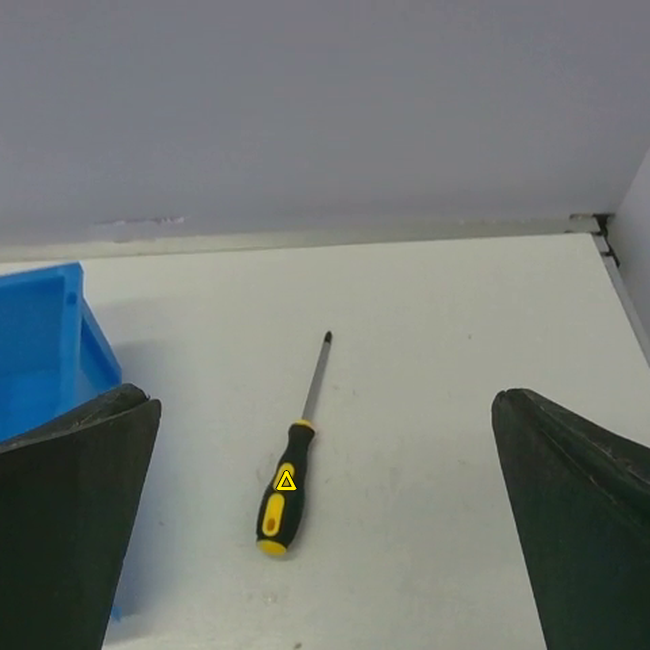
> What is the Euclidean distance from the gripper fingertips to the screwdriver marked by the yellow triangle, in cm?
About 29.2 centimeters
